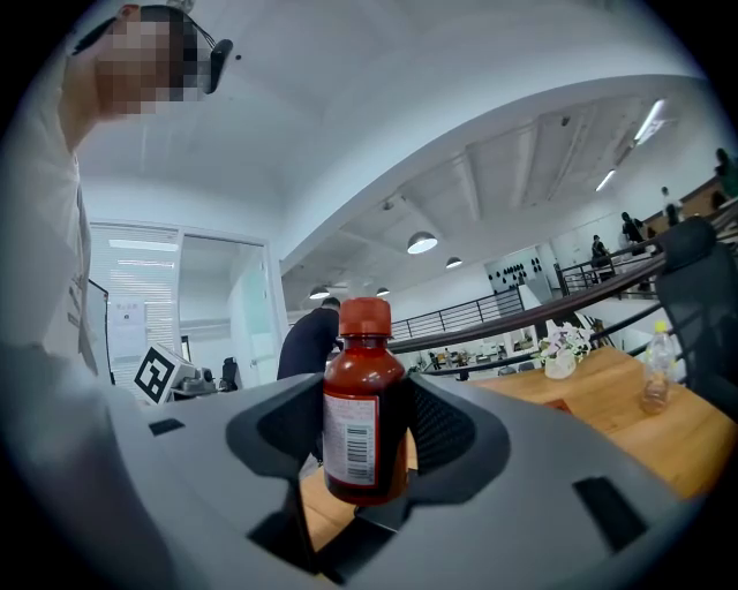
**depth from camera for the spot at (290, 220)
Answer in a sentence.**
Seen from the camera, the spot at (290, 220) lies at a depth of 1.953 metres.

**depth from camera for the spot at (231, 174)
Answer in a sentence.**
Seen from the camera, the spot at (231, 174) lies at a depth of 1.626 metres.

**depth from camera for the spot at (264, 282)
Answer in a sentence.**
Seen from the camera, the spot at (264, 282) lies at a depth of 1.761 metres.

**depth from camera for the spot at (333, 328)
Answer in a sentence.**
Seen from the camera, the spot at (333, 328) lies at a depth of 1.312 metres.

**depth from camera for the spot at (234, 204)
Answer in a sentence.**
Seen from the camera, the spot at (234, 204) lies at a depth of 1.628 metres.

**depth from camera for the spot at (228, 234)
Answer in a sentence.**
Seen from the camera, the spot at (228, 234) lies at a depth of 1.503 metres.

